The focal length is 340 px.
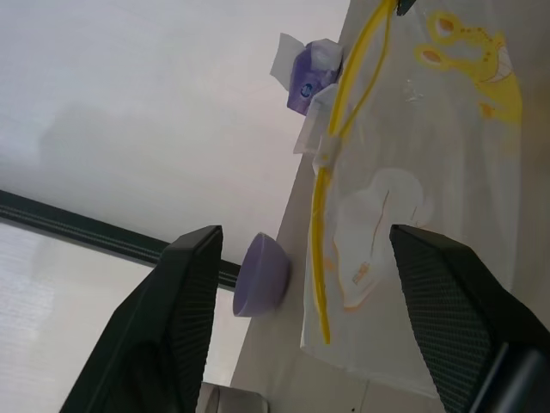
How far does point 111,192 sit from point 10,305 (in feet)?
1.06

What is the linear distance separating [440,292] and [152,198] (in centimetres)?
82.8

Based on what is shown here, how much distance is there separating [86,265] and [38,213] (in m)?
0.15

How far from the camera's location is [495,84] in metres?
0.20

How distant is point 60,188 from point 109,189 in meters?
0.11

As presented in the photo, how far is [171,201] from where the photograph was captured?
84.8 centimetres

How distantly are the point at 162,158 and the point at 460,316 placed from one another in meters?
0.84

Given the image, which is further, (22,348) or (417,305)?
(22,348)

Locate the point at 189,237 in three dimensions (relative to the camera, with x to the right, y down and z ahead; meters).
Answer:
(-0.023, 0.008, 0.092)

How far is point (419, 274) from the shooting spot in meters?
0.09

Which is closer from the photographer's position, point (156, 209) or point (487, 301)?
point (487, 301)

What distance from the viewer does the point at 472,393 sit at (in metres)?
0.06

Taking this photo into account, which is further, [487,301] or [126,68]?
[126,68]

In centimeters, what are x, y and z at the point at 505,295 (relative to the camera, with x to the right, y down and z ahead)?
(4.5, 1.7, 6.5)

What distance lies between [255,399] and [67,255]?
0.56 m

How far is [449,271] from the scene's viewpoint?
0.07m

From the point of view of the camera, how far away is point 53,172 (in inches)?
30.26

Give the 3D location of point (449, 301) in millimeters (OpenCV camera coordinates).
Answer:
(37, 20, 71)

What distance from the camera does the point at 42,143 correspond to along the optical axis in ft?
2.47

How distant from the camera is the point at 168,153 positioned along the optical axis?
83.6 cm

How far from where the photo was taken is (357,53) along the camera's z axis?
0.15 metres
